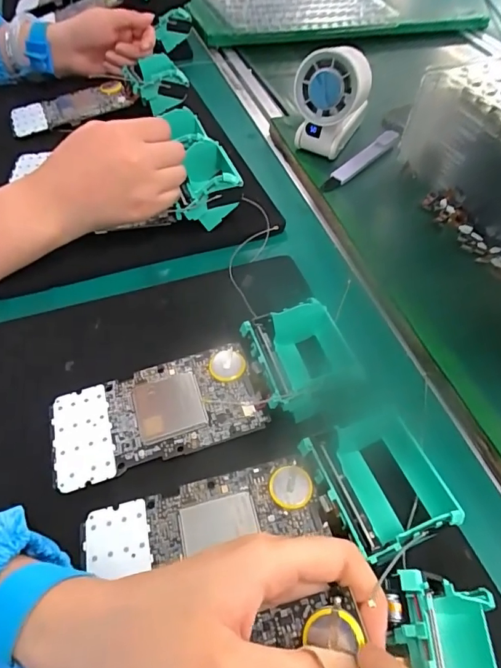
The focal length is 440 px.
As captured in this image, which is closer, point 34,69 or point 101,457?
point 101,457

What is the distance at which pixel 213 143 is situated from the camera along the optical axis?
1.313ft

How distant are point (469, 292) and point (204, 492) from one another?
0.943 ft

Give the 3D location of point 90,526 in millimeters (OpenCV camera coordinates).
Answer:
(-88, 106, 240)

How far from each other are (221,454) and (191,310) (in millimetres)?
128

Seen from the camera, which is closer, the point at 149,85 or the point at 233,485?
the point at 233,485

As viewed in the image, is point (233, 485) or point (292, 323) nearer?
point (233, 485)

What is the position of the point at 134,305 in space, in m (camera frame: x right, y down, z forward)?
(-0.091, -0.022, 0.342)

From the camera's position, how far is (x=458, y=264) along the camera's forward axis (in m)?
0.392

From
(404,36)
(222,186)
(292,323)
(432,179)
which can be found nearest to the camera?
(292,323)

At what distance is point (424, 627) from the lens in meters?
0.179

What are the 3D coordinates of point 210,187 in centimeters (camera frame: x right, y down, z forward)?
(-3.4, -12.3, 36.4)

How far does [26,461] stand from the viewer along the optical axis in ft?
0.894

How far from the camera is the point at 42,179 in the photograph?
1.074 feet

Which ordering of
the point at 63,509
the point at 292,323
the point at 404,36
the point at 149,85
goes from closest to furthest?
the point at 63,509 → the point at 292,323 → the point at 149,85 → the point at 404,36

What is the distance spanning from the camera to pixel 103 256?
377 mm

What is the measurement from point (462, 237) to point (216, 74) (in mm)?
451

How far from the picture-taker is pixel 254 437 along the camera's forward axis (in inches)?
10.40

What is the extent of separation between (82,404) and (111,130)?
0.671 feet

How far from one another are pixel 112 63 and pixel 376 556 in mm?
613

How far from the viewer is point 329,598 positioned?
181mm

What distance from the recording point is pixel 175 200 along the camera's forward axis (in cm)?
36.9

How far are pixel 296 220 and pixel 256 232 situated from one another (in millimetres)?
46
